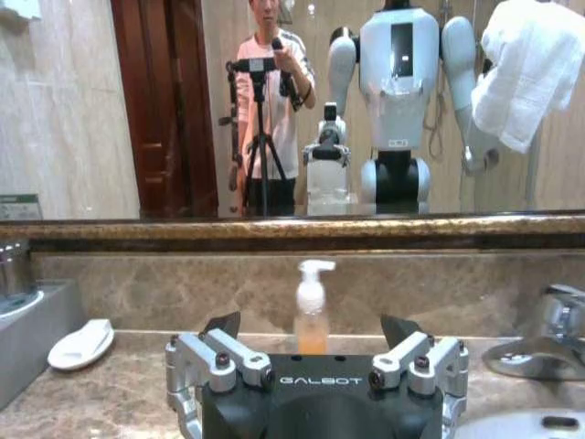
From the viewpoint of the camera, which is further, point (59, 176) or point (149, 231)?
point (59, 176)

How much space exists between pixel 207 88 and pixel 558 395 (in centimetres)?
191.2

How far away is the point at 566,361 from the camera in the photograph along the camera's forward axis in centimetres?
42.8

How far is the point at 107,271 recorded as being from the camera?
2.030 feet

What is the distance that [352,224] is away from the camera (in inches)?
20.98

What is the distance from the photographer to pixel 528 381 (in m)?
0.48

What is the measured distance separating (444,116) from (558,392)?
2661mm

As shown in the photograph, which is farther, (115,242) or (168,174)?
(168,174)

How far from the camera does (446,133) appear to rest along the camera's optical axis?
2776mm

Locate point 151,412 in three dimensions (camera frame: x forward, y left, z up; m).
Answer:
(0.464, 0.224, -0.222)

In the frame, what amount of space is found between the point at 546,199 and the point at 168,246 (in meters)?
2.35

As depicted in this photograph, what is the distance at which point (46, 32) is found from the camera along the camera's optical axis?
0.87 metres

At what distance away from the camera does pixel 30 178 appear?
0.82 m

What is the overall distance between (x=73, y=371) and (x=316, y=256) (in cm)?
47.7

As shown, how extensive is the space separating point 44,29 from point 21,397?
2.554ft

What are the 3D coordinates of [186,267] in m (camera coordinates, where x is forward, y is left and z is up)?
(0.599, 0.217, -0.067)

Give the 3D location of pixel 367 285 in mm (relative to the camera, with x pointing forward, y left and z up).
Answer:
(568, -140, -90)

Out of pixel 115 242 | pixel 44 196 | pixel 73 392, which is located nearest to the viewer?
pixel 73 392

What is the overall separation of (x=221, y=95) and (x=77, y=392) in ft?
5.62

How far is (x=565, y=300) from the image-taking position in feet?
1.41

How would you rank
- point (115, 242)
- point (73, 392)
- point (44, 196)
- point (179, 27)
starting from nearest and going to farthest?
point (73, 392) < point (115, 242) < point (44, 196) < point (179, 27)

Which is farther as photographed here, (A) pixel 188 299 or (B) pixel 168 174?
(B) pixel 168 174

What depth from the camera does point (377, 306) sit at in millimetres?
574
